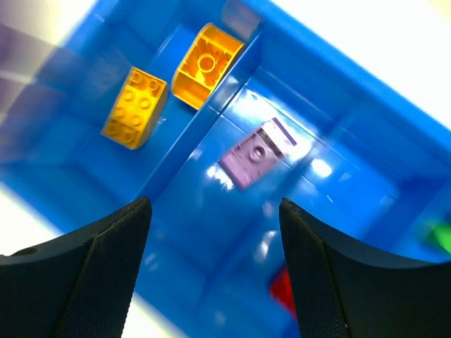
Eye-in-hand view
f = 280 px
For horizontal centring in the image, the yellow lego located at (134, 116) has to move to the right.
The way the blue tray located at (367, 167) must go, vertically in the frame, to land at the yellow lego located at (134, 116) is up.
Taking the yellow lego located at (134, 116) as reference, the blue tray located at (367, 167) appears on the right side in the photo.
